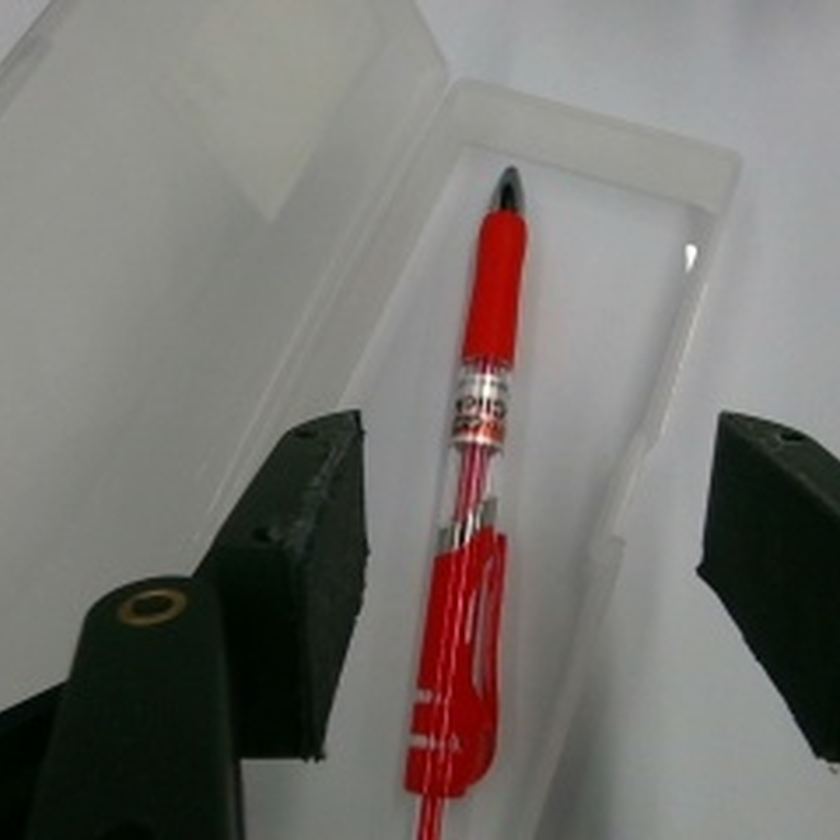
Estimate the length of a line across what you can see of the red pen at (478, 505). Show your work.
Real span ≈ 14.1 cm
Edges: (446, 795), (516, 169)
Span in pixels = √((516 − 446)² + (795 − 169)²) = 630 px
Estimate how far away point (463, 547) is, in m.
0.152
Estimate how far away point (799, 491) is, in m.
0.082
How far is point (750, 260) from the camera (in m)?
0.186
